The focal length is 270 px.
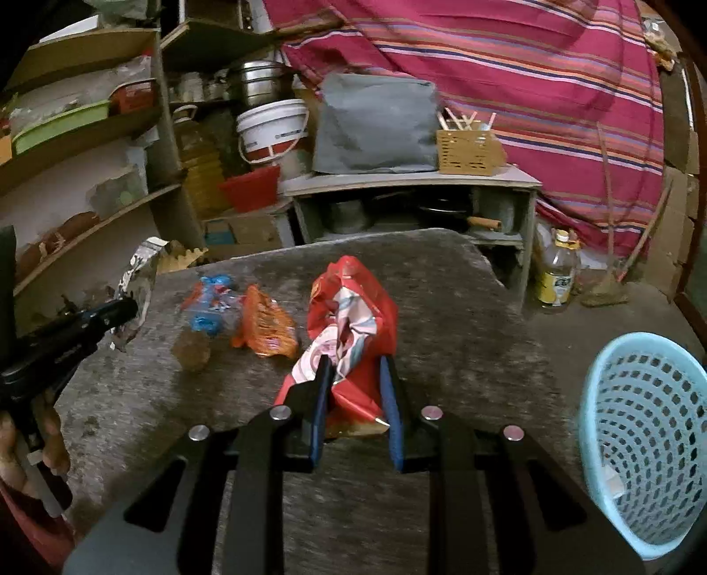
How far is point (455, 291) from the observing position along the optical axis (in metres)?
0.32

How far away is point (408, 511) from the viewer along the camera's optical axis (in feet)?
0.43

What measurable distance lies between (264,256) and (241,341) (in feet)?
0.78

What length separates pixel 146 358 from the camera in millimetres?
308

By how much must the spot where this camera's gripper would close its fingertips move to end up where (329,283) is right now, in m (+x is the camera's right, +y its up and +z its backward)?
(-0.013, 0.040, -0.002)

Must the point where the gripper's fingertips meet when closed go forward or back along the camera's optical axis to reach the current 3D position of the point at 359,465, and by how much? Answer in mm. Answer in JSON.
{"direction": "forward", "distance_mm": 38}

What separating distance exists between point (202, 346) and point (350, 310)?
0.24 meters

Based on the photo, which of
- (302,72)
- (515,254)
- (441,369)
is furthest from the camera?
(302,72)

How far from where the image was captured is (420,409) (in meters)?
0.08

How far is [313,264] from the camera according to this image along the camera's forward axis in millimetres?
444

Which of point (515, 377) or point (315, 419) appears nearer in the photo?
point (315, 419)

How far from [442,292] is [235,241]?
2.417 feet

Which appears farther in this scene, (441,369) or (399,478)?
(441,369)

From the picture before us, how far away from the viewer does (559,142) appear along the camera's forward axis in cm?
75.8

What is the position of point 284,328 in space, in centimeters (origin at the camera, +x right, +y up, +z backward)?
(-8.1, -4.3, -30.3)

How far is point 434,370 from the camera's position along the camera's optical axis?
23.0 cm

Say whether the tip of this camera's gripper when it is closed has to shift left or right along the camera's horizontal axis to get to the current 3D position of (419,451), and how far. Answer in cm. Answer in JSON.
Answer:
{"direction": "right", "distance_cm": 1.7}

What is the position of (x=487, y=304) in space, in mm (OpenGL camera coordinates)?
(151, -16, -284)

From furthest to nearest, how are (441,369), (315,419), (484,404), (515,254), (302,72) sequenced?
(302,72) → (515,254) → (441,369) → (484,404) → (315,419)

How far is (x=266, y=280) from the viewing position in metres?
0.43

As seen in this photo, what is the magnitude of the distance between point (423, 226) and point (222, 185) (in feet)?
2.28

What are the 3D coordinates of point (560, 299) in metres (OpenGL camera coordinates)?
(0.830, -0.033, -0.865)

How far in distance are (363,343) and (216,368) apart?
24.2cm

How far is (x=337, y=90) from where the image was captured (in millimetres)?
721

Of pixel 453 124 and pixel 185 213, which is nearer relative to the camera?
pixel 453 124

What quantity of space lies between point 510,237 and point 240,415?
2.715 ft

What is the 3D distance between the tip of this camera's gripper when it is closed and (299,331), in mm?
193
